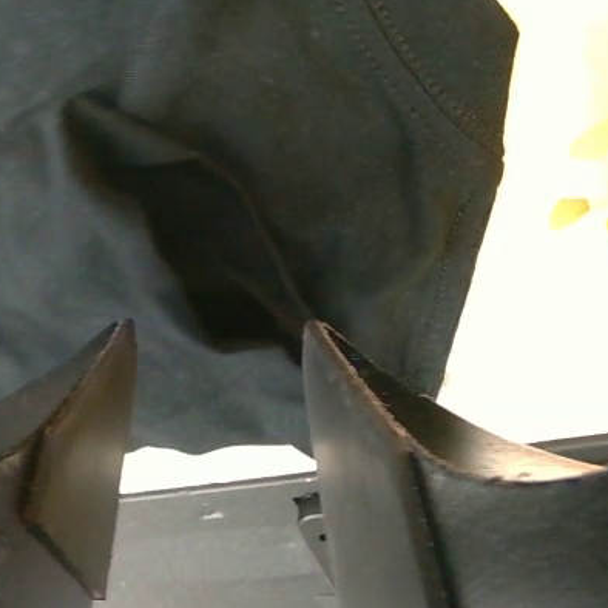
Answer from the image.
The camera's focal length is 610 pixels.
<question>Is the black cloth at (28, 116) within 3.2 centimeters of the gripper's line of approach? Return a boolean.</question>
<answer>false</answer>
<question>How far to go forward till I'm level with the black cloth? Answer in centimetres. Use a full sentence.</question>
<answer>For the fingertips to be even with the black cloth, the arm must advance 4.9 centimeters.</answer>
